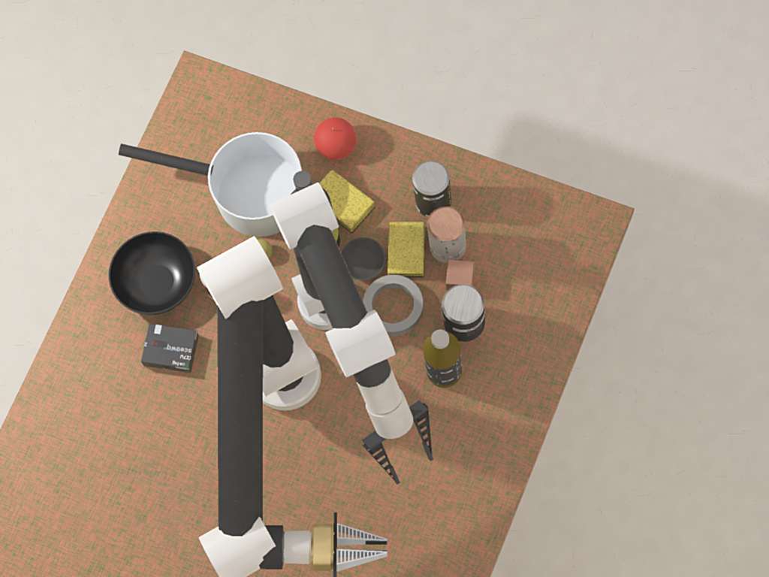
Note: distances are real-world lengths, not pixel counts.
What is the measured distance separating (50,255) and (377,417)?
1.665 meters

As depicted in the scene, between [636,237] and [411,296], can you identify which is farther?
[636,237]

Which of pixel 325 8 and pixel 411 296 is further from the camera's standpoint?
pixel 325 8

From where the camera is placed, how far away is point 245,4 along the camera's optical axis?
14.678 ft

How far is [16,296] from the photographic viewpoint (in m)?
4.265

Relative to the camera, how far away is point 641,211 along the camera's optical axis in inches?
166.57

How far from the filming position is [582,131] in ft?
14.127

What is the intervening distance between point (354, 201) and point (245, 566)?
2.398 ft

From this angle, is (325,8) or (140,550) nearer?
(140,550)

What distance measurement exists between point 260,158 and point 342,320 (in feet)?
2.505

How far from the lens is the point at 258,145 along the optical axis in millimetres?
3388

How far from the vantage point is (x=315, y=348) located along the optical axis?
330.1 centimetres

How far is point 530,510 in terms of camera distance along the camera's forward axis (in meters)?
4.021

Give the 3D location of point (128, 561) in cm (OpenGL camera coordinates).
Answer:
(-44.7, -47.6, -319.7)

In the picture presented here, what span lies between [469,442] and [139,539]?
60.3 centimetres

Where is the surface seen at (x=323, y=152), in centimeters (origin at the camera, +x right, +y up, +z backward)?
(-11.3, 25.1, -337.3)

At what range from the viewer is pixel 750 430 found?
4.047m
